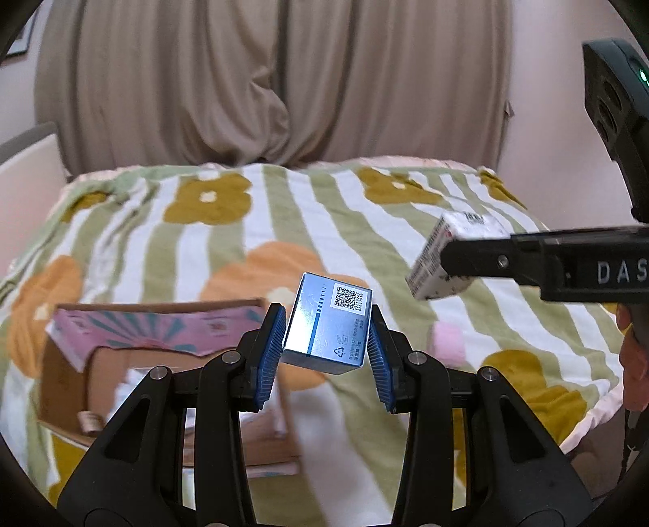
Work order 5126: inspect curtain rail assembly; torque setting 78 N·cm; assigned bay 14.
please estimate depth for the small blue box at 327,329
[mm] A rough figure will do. 93 millimetres
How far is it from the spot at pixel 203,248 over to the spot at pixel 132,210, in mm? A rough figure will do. 309 millimetres
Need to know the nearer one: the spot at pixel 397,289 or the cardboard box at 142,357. The cardboard box at 142,357
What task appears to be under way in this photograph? A gripper is picking up or moving a small item above a bed.
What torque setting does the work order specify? The work order specifies a torque setting of 78 N·cm.
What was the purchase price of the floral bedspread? The photograph cannot show its price.
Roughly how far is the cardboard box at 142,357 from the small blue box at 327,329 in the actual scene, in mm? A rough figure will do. 330 millimetres
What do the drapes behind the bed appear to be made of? Woven fabric
